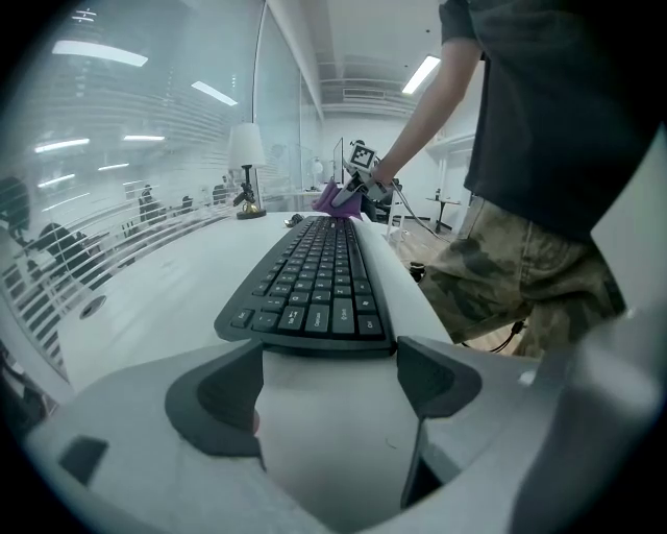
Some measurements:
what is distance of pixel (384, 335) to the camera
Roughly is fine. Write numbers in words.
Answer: one hundred five millimetres
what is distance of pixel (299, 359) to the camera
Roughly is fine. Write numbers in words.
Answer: one hundred five millimetres
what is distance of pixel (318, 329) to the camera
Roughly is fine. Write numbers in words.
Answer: one hundred six millimetres
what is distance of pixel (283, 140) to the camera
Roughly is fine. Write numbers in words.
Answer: one thousand one hundred forty-four millimetres
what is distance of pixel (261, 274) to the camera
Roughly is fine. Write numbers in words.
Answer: one hundred sixty-six millimetres
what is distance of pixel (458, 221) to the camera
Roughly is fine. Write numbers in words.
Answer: three thousand one hundred fourteen millimetres
